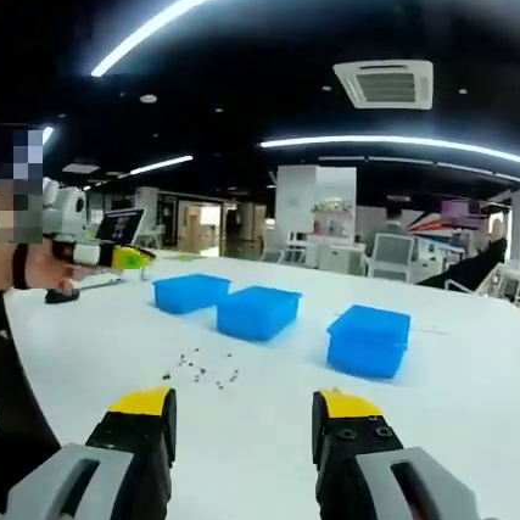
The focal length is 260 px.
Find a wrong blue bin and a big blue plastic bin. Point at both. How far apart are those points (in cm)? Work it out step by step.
Wrong blue bin: pixel (184, 294), depth ≈ 53.5 cm
Big blue plastic bin: pixel (379, 345), depth ≈ 30.2 cm
Offset across the image ≈ 31.2 cm
Depth offset = 53.5 - 30.2 = 23.3 cm
Distance = √(offset across the image² + depth offset²) = √(31.2² + 23.3²) = 38.9 cm
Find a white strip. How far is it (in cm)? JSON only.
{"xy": [425, 141], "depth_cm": 257.1}
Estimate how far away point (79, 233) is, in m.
0.321
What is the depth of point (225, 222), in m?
4.571
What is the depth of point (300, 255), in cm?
407.9
